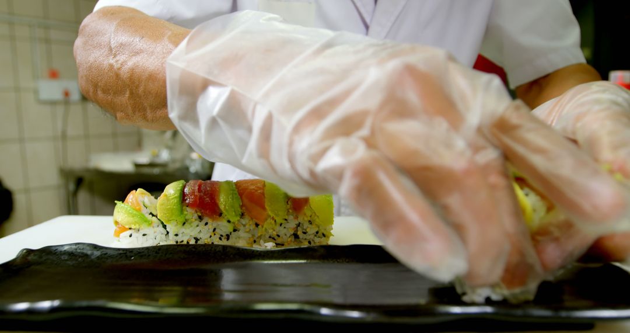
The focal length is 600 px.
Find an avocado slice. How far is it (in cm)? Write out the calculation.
Location: (171, 204)
Endpoints: (170, 223), (174, 181)
Apparent size = √((174 − 170)² + (223 − 181)²) = 42 px
Real size ≈ 3.4 cm
Depth = focal length × real size / apparent size = 600 × 3.4 / 42 = 48.6 cm
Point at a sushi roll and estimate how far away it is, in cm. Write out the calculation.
Location: (223, 215)
Endpoints: (113, 215), (332, 217)
Apparent size = √((332 − 113)² + (217 − 215)²) = 219 px
Real size ≈ 18.1 cm
Depth = focal length × real size / apparent size = 600 × 18.1 / 219 = 49.6 cm
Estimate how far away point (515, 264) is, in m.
0.325
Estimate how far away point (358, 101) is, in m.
0.317
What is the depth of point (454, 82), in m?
0.324
